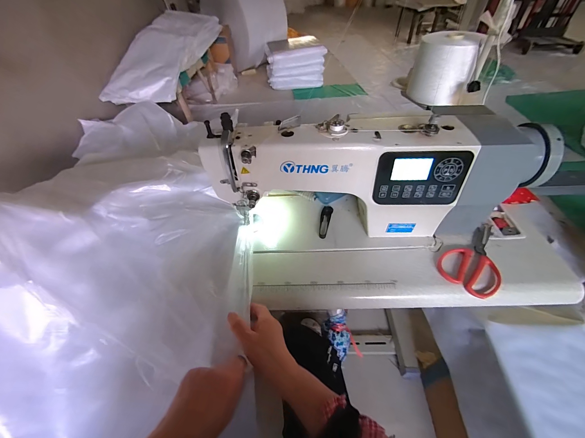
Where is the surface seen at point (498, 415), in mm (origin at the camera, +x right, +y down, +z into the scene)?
(476, 453, 602)

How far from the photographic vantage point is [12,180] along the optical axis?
140.8cm

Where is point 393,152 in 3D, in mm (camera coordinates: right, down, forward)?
(161, -106, 417)

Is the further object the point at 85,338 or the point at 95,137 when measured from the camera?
the point at 95,137

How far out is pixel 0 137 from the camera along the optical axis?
1.265 metres

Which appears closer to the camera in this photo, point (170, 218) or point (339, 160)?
point (339, 160)

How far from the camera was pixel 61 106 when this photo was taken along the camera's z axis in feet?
5.026

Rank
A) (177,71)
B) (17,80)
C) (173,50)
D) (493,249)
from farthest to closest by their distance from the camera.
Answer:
(173,50) > (177,71) > (17,80) > (493,249)

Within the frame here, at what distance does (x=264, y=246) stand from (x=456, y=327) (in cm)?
62.6

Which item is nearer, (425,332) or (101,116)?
(425,332)

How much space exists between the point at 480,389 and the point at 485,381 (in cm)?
3.9

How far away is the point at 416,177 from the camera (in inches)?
17.47

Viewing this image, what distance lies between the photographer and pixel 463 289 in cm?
48.1

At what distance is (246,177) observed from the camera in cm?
46.9

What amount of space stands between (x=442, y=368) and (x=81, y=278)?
1047 mm

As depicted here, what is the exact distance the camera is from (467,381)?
2.359 feet

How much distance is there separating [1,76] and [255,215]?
1503 millimetres

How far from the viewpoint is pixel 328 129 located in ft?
1.455

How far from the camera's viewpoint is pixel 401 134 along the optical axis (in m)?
0.428

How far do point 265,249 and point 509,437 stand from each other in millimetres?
674

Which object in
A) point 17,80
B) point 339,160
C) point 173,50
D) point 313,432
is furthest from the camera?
point 173,50

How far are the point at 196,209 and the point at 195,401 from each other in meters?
0.337

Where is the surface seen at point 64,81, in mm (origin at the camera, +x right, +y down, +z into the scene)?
(-1345, -810, 1537)
